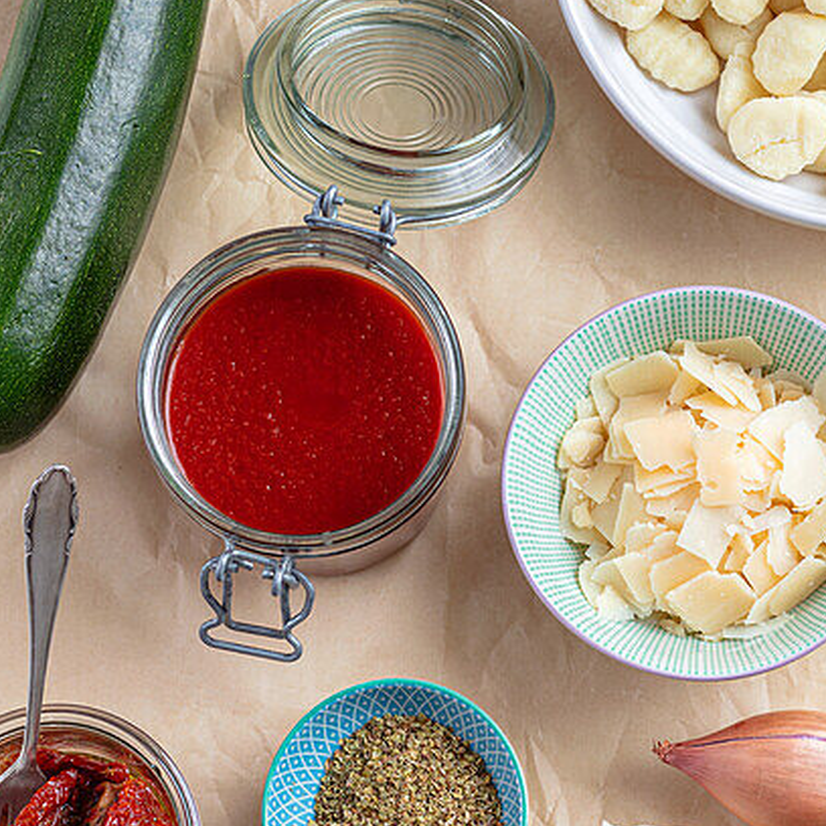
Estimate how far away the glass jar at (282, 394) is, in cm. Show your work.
Edge pixels: (293, 225), (293, 661)
True size ≈ 13.0 cm
Apparent size = 661 - 225 = 436 px
Focal length ≈ 2780 px
Distance = focal length * true size / apparent size = 2780 * 13.0 / 436 = 82.9 cm
